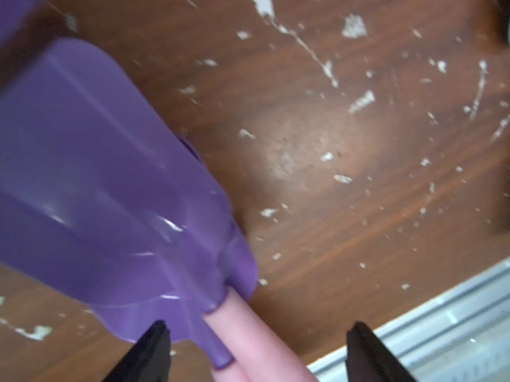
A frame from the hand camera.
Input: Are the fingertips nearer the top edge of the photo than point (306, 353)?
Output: yes
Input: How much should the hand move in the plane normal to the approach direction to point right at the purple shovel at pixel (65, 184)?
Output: left 0.071 m, up 0.034 m
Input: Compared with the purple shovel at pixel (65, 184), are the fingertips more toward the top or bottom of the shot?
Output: bottom
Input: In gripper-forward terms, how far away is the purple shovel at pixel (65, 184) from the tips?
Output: 0.025 m
